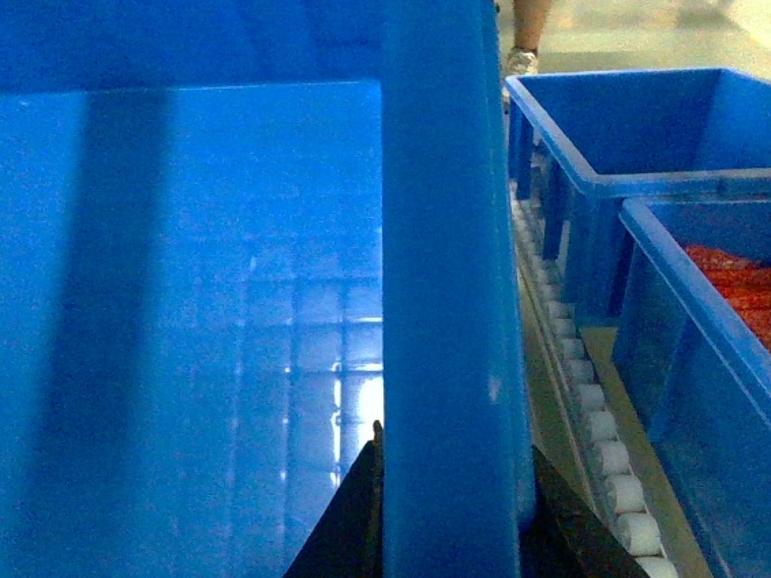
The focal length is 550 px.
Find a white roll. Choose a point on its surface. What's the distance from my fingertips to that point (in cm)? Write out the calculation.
Where the fingertips would meet: at (438, 449), depth ≈ 10.1 cm
White roll: at (622, 485), depth ≈ 42.1 cm
Forward = object depth - fingertip depth = 42.1 - 10.1 = 32.0 cm
Right of the fingertips ≈ 17.1 cm
Down from the fingertips ≈ 10.1 cm
Distance = √(forward² + right² + down²) = √(32.0² + 17.1² + 10.1²) = 37.7 cm
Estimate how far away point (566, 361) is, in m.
0.545
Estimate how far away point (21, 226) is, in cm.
25.5
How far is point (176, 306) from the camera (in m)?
0.242
